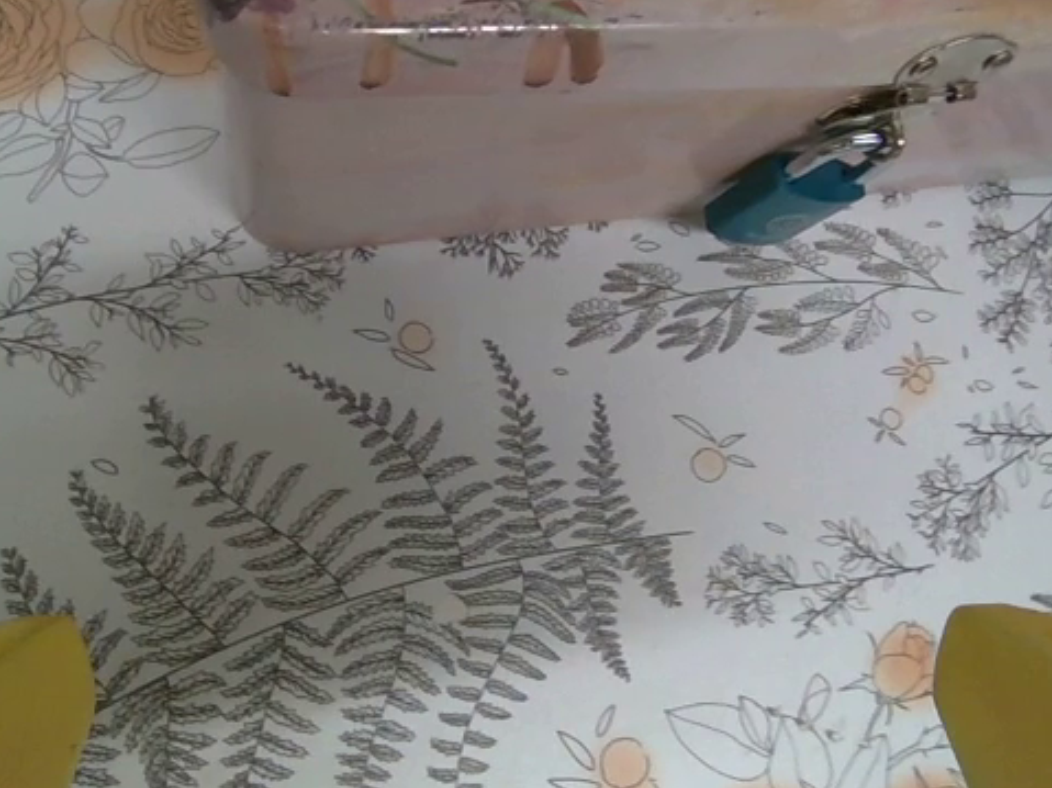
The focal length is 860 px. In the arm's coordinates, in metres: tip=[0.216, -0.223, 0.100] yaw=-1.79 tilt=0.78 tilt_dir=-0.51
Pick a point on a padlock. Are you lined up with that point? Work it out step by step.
Padlock: at (787, 194)
Going straight down, the gripper lands at: (399, 622)
Error right in the image: about 0.073 m
Error up in the image: about 0.084 m
Image right, in the arm's axes = (cos(yaw), sin(yaw)) = (cos(-1.79), sin(-1.79)) = (-0.217, -0.976)
Image up, in the arm's axes = (-sin(yaw), cos(yaw)) = (0.976, -0.217)
Move = error right * image right + error up * image up = 0.073 * (-0.217, -0.976) + 0.084 * (0.976, -0.217) = (0.066, -0.089) m
Target = tip + move = (0.216, -0.223) + (0.066, -0.089) = (0.282, -0.312) m
Length of the move = sqrt(0.066^2 + (-0.089)^2) = 0.111 m
Lined up (within 0.02 m)? 0.111 >= 0.02, so no
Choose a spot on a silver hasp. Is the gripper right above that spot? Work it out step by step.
Silver hasp: at (930, 71)
Going straight down, the gripper lands at: (399, 622)
Error right in the image: about 0.077 m
Error up in the image: about 0.089 m
Image right, in the arm's axes = (cos(yaw), sin(yaw)) = (cos(-1.79), sin(-1.79)) = (-0.217, -0.976)
Image up, in the arm's axes = (-sin(yaw), cos(yaw)) = (0.976, -0.217)
Move = error right * image right + error up * image up = 0.077 * (-0.217, -0.976) + 0.089 * (0.976, -0.217) = (0.070, -0.094) m
Target = tip + move = (0.216, -0.223) + (0.070, -0.094) = (0.286, -0.317) m
Length of the move = sqrt(0.070^2 + (-0.094)^2) = 0.117 m
Lined up (within 0.02 m)? 0.117 >= 0.02, so no
